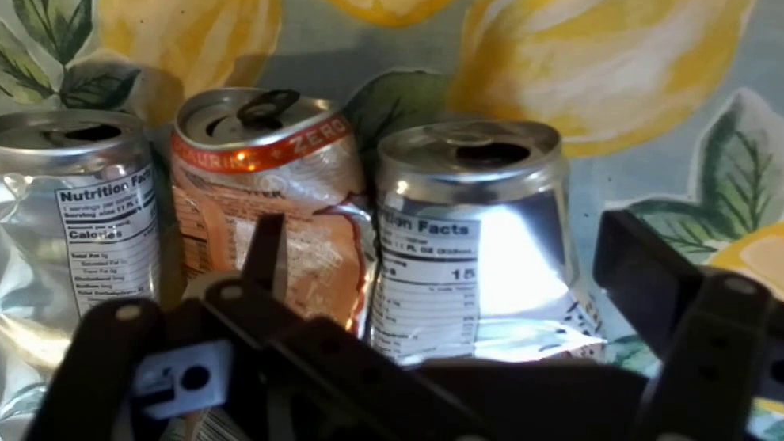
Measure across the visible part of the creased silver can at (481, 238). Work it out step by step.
True size ≈ 5.5 cm
Edges: (379, 241), (569, 236)
Size in the image = √((569 - 379)² + (241 - 236)²) = 190 px
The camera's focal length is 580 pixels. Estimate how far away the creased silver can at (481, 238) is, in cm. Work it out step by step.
Distance = focal length × true size / size in the image = 580 × 5.5 / 190 = 16.8 cm
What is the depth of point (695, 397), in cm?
7.8
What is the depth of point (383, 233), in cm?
17.3
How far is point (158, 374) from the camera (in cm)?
10.8
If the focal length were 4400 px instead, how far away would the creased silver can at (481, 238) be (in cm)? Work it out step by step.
Distance = focal length × true size / size in the image = 4400 × 5.5 / 190 = 127.4 cm
